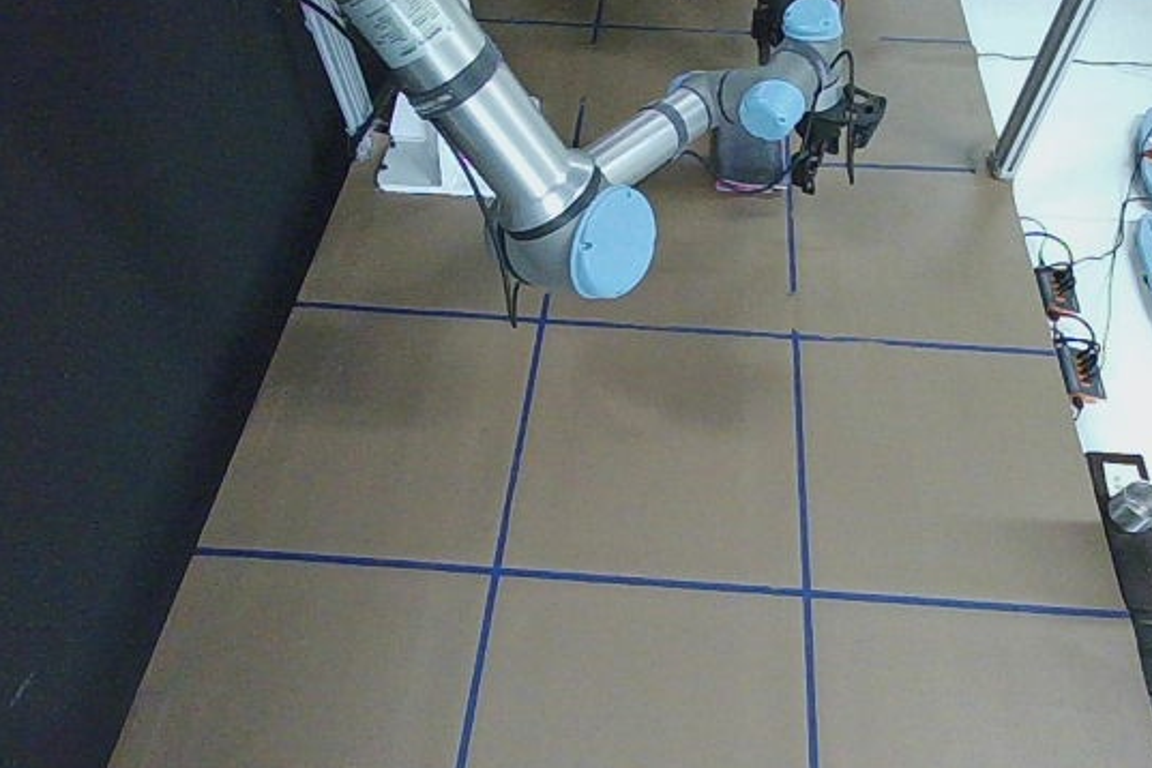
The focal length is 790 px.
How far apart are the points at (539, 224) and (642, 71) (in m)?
0.979
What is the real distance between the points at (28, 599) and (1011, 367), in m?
1.308
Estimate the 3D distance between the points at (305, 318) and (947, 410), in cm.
99.7
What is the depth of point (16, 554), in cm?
84.4
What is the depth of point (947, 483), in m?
1.098
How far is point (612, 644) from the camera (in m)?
0.971
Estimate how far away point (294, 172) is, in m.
1.425
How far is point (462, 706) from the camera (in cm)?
93.2
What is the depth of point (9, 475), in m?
0.821
